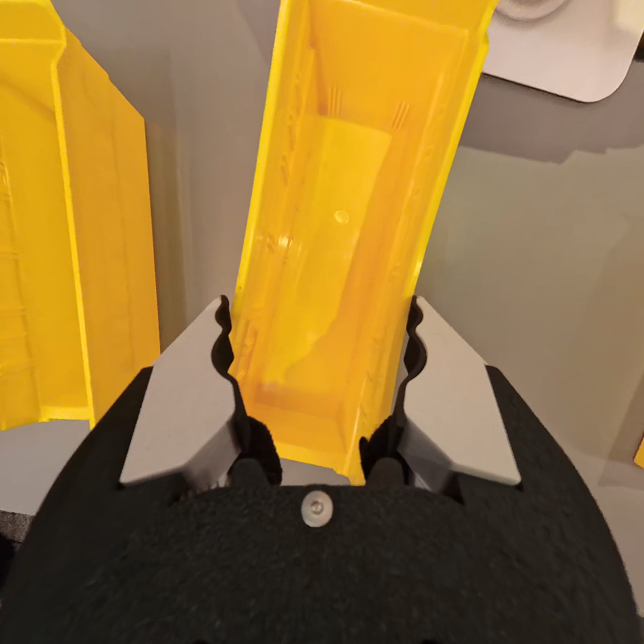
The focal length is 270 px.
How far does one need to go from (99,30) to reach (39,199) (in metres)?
0.164

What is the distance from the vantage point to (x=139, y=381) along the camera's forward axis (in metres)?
0.081

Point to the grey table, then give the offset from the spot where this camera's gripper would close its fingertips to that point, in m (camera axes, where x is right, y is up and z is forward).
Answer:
(522, 278), offset (0.205, 0.029, 0.122)

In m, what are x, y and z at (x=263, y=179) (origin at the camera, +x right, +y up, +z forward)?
(-0.031, 0.075, 0.142)

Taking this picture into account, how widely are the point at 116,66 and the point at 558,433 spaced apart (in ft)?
1.898

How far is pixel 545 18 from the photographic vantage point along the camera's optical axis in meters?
0.236

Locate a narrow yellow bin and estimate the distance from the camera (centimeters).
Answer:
(348,226), 23.8 centimeters

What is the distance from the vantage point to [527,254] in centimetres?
27.1

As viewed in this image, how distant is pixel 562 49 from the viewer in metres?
0.240

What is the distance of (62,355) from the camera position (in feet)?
0.848

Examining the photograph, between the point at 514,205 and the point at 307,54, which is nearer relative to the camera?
the point at 307,54

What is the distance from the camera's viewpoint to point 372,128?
0.736 ft

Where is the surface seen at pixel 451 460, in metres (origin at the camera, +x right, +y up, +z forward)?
(0.029, -0.031, 0.061)

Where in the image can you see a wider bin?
(69, 261)

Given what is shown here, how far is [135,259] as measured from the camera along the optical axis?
240 mm

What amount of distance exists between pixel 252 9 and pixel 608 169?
0.362 metres

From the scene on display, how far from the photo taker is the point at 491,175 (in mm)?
260

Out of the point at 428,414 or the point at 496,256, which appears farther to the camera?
the point at 496,256

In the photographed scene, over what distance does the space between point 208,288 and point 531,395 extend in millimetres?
364

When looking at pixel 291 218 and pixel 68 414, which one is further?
pixel 68 414
